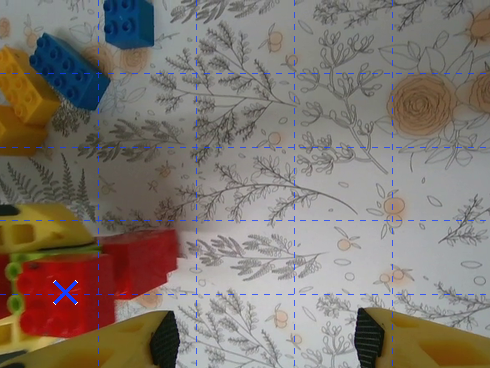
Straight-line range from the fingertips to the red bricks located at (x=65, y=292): 4 inches.
